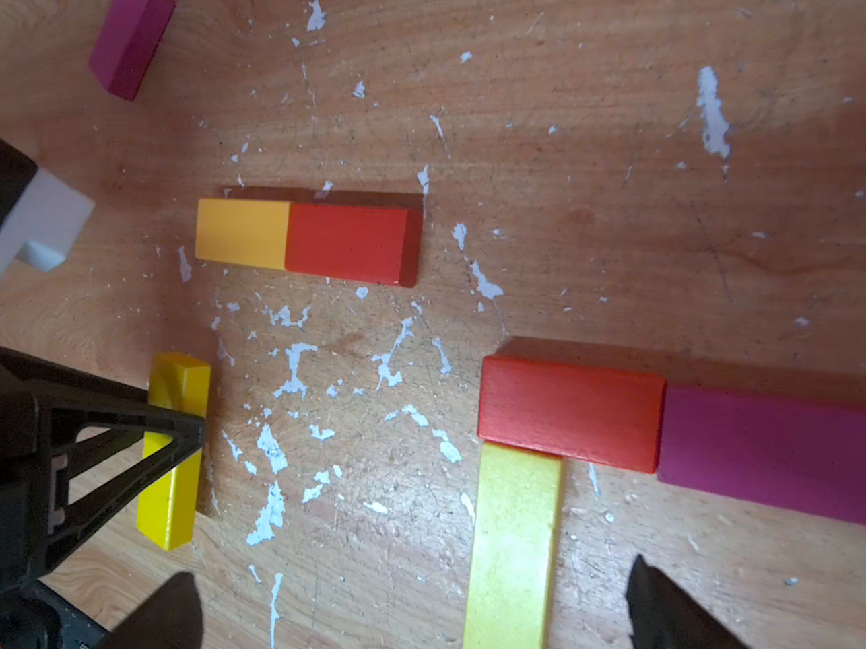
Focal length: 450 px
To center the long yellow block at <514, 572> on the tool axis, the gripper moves 3 centimetres right and 6 centimetres down.
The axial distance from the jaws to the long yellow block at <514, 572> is 5 centimetres.
